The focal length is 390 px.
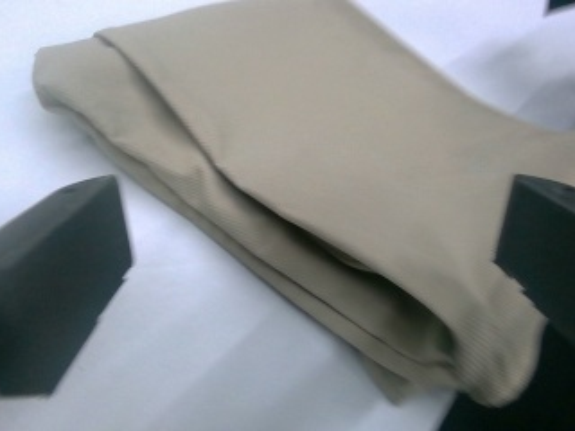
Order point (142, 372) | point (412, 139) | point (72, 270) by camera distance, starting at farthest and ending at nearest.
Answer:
1. point (412, 139)
2. point (142, 372)
3. point (72, 270)

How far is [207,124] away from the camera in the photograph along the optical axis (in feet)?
0.559

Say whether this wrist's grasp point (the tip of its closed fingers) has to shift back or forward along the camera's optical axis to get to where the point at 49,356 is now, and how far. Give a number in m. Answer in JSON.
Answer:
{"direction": "back", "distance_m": 0.045}

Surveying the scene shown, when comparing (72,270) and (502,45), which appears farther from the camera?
(502,45)

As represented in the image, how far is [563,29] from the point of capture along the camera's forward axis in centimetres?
32.6

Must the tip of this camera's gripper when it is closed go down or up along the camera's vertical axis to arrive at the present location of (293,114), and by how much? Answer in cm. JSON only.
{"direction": "up", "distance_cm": 4.6}

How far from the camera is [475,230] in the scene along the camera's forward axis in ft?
0.528

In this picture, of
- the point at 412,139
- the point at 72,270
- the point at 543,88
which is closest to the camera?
the point at 72,270

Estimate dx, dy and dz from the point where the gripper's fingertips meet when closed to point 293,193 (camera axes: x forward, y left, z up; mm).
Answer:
(50, 4, 4)

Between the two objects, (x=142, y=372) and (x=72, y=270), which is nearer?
(x=72, y=270)

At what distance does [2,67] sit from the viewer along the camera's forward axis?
7.55 inches

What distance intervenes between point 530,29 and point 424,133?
7.95 inches

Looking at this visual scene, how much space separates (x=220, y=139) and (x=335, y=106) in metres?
0.068

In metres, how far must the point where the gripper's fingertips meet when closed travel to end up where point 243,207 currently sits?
0.053

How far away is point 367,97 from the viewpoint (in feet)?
0.697

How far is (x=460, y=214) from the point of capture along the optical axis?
16.7 centimetres

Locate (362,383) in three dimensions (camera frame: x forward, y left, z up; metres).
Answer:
(0.134, -0.026, -0.058)

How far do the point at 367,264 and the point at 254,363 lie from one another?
5.1 centimetres

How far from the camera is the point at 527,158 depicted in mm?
193

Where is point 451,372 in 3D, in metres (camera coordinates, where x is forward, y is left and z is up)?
(0.130, -0.055, -0.053)

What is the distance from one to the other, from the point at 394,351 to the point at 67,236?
4.40 inches

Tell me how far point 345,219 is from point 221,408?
78 mm

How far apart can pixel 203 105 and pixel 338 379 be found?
128 millimetres

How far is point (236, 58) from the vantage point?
0.201 metres

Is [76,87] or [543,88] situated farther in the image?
[543,88]

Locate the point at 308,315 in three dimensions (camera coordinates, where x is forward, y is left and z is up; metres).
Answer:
(0.146, -0.008, -0.037)

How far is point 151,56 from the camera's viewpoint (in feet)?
0.593
